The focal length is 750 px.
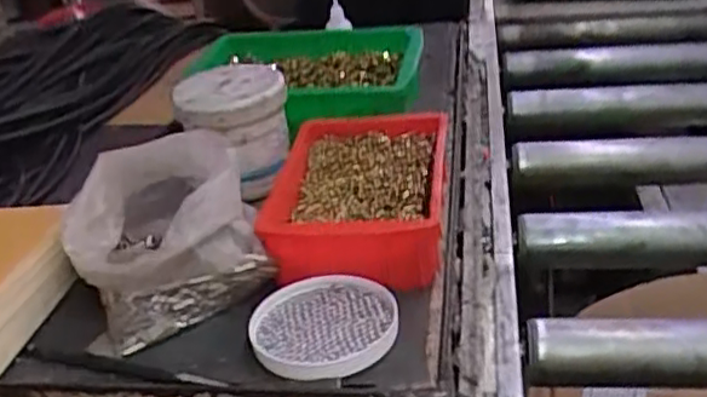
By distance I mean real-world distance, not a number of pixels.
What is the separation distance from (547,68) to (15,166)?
62.5 cm

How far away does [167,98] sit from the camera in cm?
82.8

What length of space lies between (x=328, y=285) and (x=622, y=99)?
468mm

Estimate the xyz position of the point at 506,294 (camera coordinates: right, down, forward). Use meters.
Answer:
(0.112, 0.071, 0.549)

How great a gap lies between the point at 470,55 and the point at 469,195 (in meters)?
0.34

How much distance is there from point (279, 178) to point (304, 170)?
0.02 metres

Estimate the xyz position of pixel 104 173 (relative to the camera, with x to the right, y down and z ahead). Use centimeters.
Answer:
(-19.4, -1.9, 58.7)

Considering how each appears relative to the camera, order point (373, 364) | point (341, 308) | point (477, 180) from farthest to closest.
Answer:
1. point (477, 180)
2. point (341, 308)
3. point (373, 364)

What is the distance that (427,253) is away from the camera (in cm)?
52.2

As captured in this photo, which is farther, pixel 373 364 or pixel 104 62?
pixel 104 62

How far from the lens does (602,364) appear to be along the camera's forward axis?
0.52 metres

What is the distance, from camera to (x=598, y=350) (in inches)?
20.22

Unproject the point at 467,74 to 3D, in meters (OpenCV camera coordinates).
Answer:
(0.137, -0.148, 0.898)

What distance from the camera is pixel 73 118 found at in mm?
802

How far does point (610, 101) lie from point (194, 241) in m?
0.54

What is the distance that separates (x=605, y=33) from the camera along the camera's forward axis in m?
1.11

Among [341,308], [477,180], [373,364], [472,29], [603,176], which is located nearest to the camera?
[373,364]

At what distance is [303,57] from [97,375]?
424mm

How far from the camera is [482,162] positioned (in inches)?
28.22

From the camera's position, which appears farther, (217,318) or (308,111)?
(308,111)

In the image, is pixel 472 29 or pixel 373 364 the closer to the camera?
pixel 373 364

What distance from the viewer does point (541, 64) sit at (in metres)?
0.94

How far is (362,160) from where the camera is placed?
0.64m
